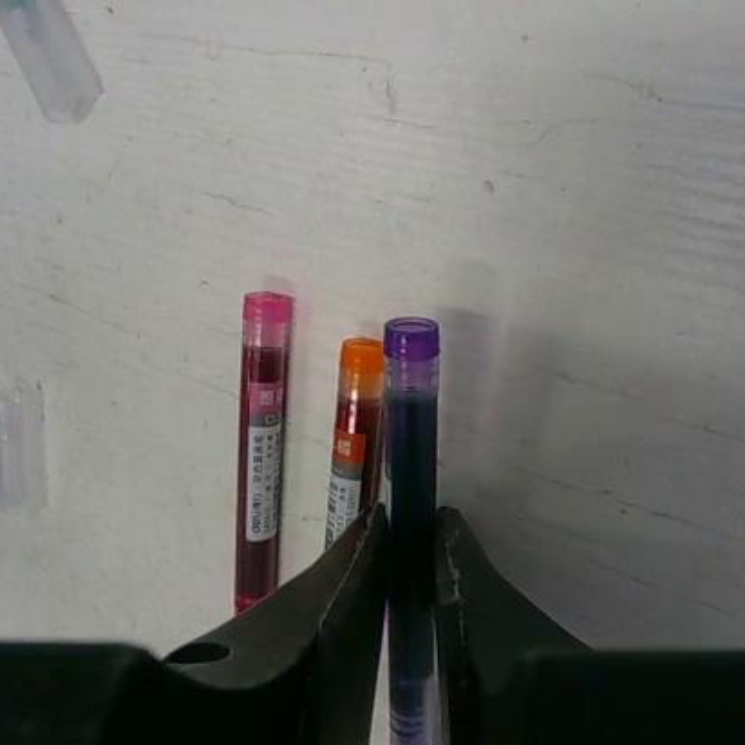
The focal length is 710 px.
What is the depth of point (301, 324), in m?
0.16
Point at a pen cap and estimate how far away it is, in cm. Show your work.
Position in the image: (266, 308)
Edge pixels: (267, 292), (267, 348)
Size in pixels = 348 - 292 = 56 px
Actual size ≈ 1.2 cm
Depth = focal length · actual size / size in pixels = 710 · 1.2 / 56 = 15.2 cm
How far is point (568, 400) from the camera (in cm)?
13.0
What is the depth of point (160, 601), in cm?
21.4
